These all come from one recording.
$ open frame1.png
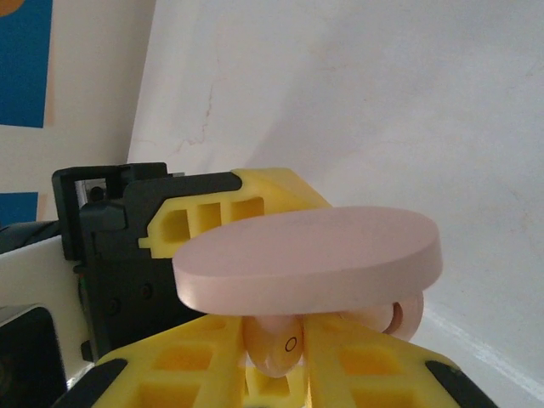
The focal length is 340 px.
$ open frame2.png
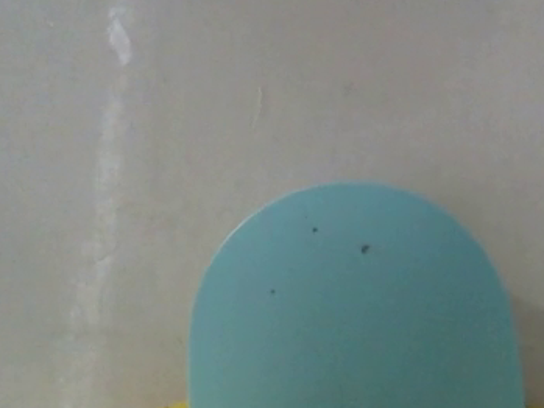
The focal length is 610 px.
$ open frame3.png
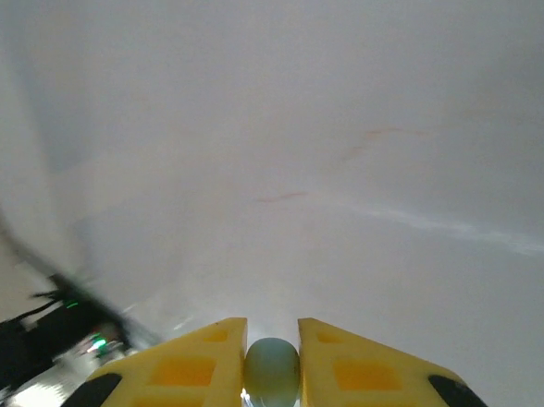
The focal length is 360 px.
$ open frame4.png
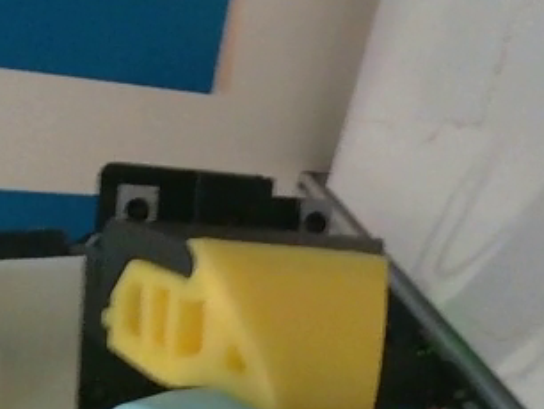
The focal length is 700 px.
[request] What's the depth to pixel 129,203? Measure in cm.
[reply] 17.3 centimetres
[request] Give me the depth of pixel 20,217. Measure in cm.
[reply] 73.0 centimetres
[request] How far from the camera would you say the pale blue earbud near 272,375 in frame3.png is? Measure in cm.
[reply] 8.4 centimetres
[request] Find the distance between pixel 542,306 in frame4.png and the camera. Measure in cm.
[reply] 46.2 centimetres
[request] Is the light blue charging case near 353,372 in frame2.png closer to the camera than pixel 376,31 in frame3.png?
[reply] Yes
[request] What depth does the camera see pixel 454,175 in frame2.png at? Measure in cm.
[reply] 9.6 centimetres
